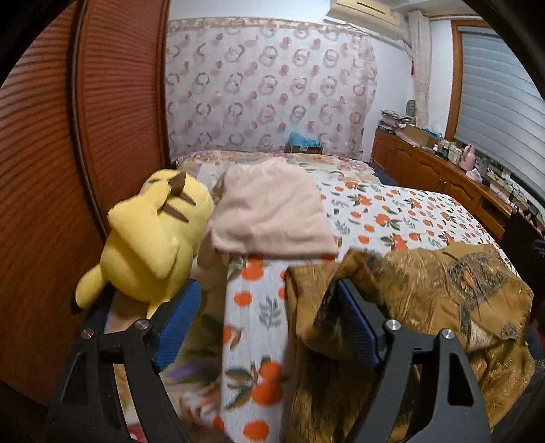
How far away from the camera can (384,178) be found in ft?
4.32

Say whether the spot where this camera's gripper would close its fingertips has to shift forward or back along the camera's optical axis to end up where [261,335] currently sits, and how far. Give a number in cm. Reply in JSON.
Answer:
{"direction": "forward", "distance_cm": 5.4}

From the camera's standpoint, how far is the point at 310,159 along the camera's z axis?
1400 mm

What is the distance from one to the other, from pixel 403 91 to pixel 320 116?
117.6 cm

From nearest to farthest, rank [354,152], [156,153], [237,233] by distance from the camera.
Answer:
1. [237,233]
2. [156,153]
3. [354,152]

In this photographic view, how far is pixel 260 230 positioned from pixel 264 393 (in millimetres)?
185

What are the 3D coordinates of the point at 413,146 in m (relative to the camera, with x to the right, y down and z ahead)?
(1.341, -0.769, 1.497)

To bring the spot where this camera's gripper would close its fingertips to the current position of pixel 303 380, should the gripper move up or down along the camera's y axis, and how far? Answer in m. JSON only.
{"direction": "down", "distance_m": 0.081}

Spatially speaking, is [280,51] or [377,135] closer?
[280,51]

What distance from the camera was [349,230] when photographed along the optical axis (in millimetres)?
323

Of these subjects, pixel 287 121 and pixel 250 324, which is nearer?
pixel 250 324

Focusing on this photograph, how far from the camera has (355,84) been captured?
1706 millimetres

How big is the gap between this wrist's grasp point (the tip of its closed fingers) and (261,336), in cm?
8.5

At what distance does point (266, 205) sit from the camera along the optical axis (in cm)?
29.4

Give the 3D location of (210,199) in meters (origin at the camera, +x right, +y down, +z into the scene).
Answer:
(-0.170, -0.091, 0.610)

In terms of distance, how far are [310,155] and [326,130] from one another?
0.81 m

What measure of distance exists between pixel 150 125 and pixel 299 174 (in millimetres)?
974

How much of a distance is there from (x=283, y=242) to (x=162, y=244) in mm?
260

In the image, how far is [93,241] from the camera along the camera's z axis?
53.1cm

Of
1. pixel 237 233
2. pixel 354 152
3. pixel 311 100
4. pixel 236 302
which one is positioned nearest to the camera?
pixel 236 302

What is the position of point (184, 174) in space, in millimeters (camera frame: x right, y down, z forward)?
(-232, -156, 545)

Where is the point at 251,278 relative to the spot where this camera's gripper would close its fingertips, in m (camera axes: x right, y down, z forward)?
(-0.018, 0.020, 0.108)

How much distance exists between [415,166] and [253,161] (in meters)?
1.45

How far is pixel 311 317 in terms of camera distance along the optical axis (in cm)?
17.3

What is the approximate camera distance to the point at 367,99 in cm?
179.9

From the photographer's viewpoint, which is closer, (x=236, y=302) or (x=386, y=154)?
(x=236, y=302)

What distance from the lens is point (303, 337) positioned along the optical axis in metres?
0.15
